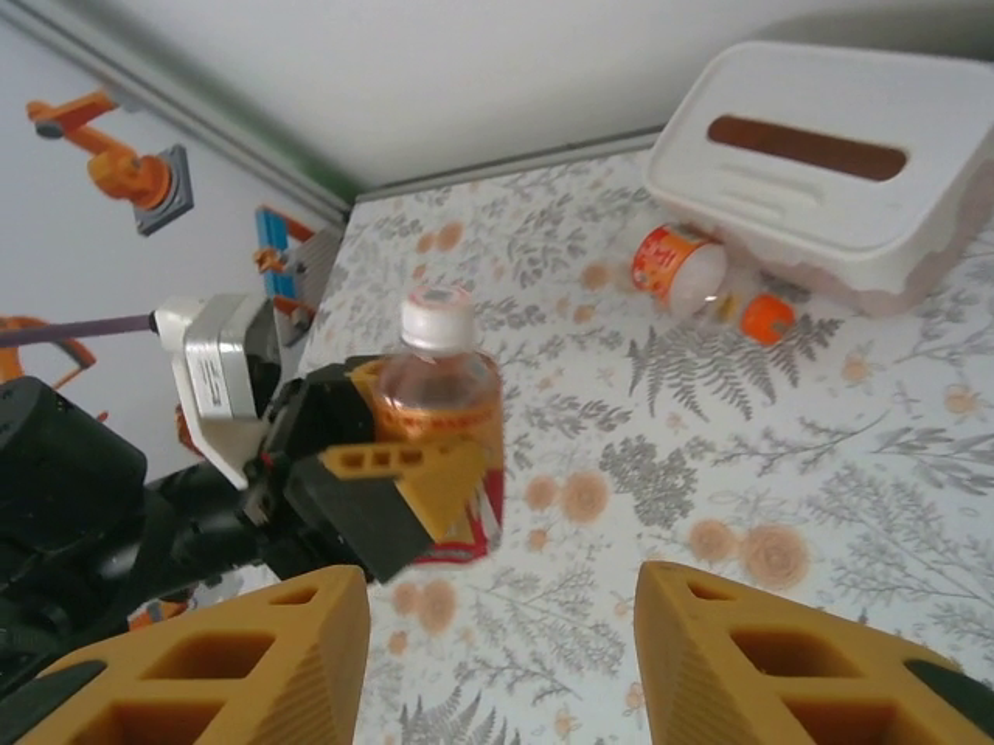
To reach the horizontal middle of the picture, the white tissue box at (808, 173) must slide left.
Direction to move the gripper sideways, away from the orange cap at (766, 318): left.
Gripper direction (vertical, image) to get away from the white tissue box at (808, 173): down.
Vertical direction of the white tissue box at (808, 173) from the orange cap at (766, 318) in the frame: up
